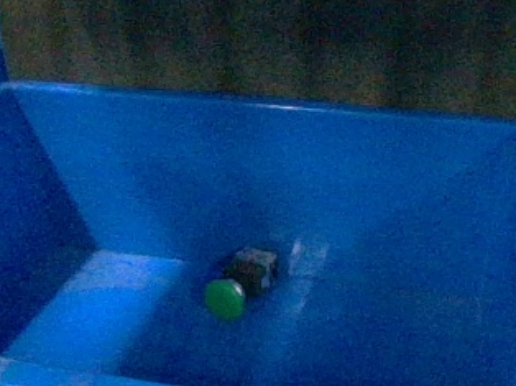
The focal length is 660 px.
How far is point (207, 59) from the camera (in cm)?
54.3
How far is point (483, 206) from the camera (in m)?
0.535
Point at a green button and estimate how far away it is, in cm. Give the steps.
Position in the image: (227, 294)
Edge pixels: (225, 278), (225, 321)
Span in pixels = 321 - 278 = 43 px
Real span ≈ 3.6 cm
Depth = focal length × real span / span in pixels = 660 × 3.6 / 43 = 55.3 cm
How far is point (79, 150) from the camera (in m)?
0.594
